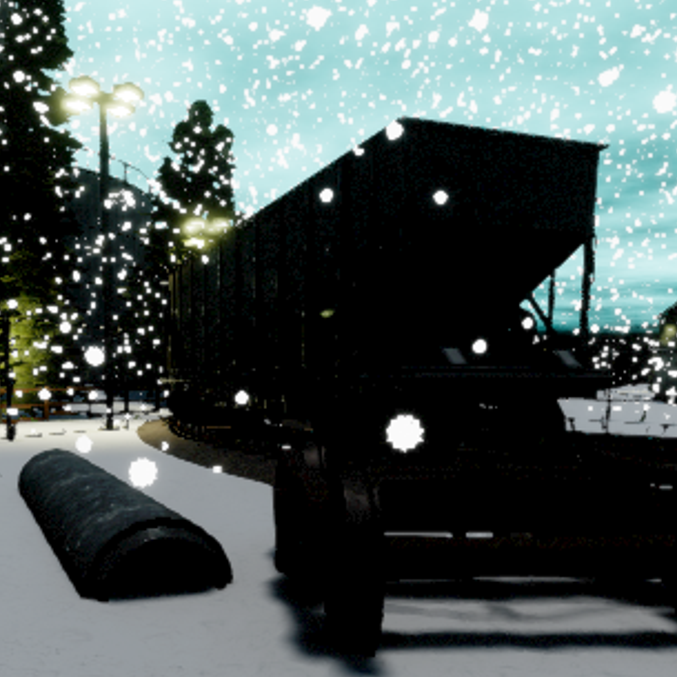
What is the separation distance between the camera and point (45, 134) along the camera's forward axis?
34.8m

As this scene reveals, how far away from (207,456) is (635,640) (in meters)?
9.96

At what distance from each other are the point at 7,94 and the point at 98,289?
11.3 metres

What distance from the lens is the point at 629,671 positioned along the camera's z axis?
3.42 m

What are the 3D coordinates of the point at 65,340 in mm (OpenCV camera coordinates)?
(-10770, 124, 27208)

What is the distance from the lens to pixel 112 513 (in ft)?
15.7

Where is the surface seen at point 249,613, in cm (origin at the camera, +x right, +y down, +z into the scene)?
(-53, 166, 403)

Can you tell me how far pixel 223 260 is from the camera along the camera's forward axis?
15.5 meters

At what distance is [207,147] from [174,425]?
2387cm

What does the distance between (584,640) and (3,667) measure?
3.02 m

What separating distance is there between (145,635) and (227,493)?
5.28 meters

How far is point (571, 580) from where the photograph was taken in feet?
16.8

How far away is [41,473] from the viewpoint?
7.65 metres

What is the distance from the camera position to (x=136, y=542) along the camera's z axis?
429cm

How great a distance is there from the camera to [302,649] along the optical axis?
137 inches

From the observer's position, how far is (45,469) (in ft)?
25.2

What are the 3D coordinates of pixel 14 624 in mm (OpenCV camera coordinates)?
(-1850, 1623, 3631)
